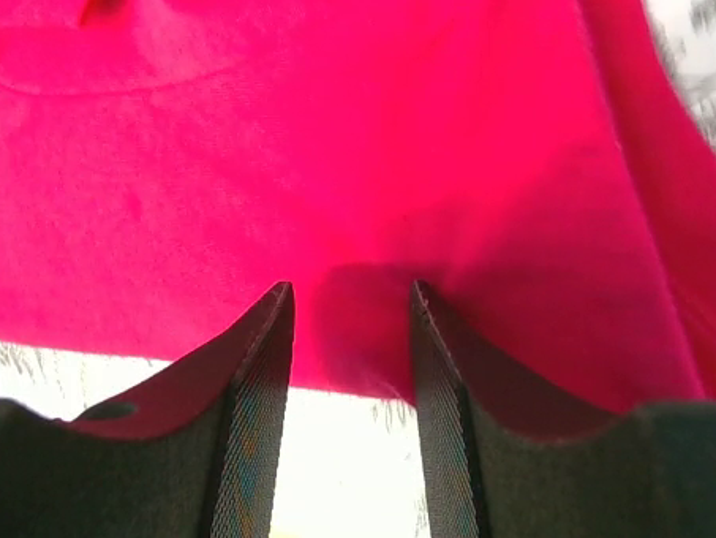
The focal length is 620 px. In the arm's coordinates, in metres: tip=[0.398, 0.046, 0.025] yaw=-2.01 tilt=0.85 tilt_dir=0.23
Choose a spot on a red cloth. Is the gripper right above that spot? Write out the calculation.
Red cloth: at (174, 73)
Spot straight below the gripper: (389, 276)
Gap right in the image ≈ -0.071 m
Gap up in the image ≈ 0.052 m
Image right, in the arm's axes = (cos(yaw), sin(yaw)) = (cos(-2.01), sin(-2.01)) = (-0.425, -0.905)
Image up, in the arm's axes = (-sin(yaw), cos(yaw)) = (0.905, -0.425)
Move = gap right × image right + gap up × image up = -0.071 × (-0.425, -0.905) + 0.052 × (0.905, -0.425) = (0.077, 0.042) m
Target = tip + move = (0.398, 0.046) + (0.077, 0.042) = (0.475, 0.088) m
Distance to move = √(0.077² + 0.042²) = 0.088 m
Lined up (within 0.02 m)? 0.088 ≥ 0.02, so no
